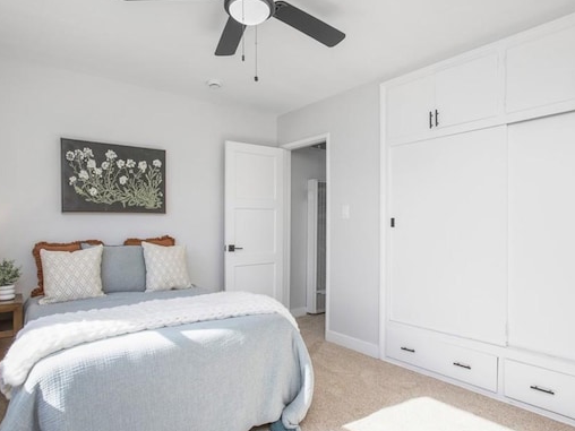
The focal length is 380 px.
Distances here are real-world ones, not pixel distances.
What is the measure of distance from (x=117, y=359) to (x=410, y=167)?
2.49 metres

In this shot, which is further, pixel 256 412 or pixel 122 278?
pixel 122 278

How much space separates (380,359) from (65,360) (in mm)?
2503

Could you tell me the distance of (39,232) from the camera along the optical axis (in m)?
3.13

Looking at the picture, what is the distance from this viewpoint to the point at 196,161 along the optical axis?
398cm

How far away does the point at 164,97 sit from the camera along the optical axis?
3.77 metres

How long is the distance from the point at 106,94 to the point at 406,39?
260cm

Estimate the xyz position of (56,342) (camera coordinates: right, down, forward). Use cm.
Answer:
(-102, 56, 170)

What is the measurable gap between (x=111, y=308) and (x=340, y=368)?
1.80m

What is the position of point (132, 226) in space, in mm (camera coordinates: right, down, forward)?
(-1443, 104, 3574)

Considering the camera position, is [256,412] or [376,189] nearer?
[256,412]

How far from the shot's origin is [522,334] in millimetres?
2476

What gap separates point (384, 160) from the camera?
332 centimetres

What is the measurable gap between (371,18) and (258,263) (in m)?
2.70

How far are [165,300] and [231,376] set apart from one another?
0.78m

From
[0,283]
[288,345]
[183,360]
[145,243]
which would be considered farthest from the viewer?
[145,243]

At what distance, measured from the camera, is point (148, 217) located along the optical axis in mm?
3665

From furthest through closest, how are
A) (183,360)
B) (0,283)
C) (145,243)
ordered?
(145,243), (0,283), (183,360)

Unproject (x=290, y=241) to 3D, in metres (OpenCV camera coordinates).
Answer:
(0.04, 0.32, 4.72)

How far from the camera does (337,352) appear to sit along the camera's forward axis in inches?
137

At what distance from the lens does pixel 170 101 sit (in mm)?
3806

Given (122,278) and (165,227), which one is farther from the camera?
(165,227)

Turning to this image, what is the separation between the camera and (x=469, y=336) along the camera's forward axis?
2.75m
